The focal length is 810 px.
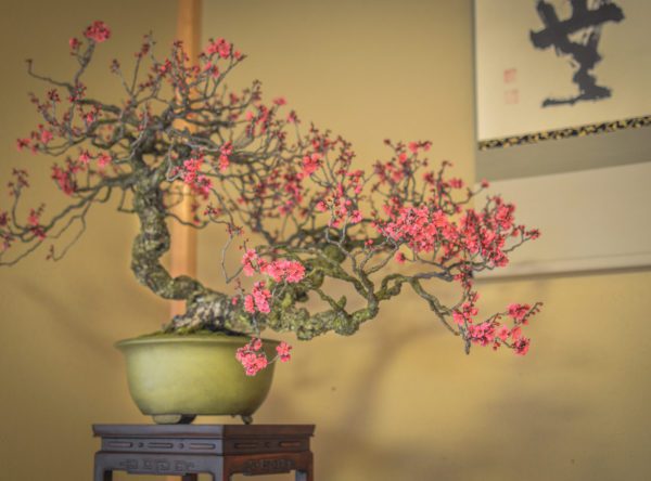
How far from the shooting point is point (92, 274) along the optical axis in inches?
104

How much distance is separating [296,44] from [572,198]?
1159 mm

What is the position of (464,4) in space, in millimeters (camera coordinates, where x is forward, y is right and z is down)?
(2674, 462, -781)

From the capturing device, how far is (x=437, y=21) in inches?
107

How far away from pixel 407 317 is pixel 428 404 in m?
0.28

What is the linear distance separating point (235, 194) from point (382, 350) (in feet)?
2.59

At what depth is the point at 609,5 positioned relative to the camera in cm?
240

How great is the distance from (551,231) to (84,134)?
135cm

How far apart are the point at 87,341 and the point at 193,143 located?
89cm

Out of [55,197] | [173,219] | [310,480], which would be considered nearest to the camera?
[310,480]

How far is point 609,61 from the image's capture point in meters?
2.39

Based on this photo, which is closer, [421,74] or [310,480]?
[310,480]

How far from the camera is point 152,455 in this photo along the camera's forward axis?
1.97m

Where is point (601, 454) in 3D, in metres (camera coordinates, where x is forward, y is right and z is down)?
(2.29, 0.78, 0.61)

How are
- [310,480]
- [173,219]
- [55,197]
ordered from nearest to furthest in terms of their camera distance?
1. [310,480]
2. [55,197]
3. [173,219]

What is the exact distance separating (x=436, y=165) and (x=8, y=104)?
134cm

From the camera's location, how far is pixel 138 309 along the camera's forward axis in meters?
2.85

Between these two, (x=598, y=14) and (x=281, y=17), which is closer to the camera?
(x=598, y=14)

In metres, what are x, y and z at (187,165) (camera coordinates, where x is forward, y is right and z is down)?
(1.91, -0.33, -0.18)

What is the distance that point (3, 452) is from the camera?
2.27 metres

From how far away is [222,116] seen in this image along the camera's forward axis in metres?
2.82

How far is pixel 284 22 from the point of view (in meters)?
2.96

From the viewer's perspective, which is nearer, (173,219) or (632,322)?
(632,322)
